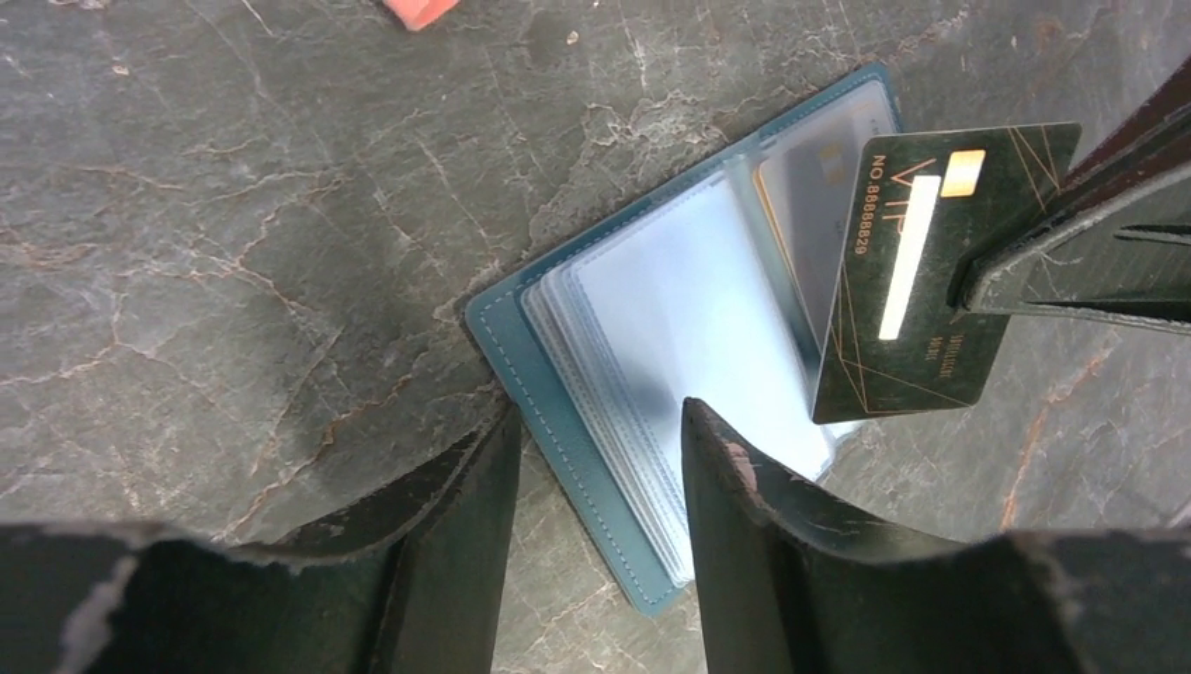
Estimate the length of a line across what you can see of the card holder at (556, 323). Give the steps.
Physical span ≈ 9.7 cm
Edges: (667, 184), (829, 459)
Span in the image = √((829 − 667)² + (459 − 184)²) = 319 px
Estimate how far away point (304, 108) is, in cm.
12.6
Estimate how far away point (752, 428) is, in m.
0.17
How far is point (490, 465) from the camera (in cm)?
10.7
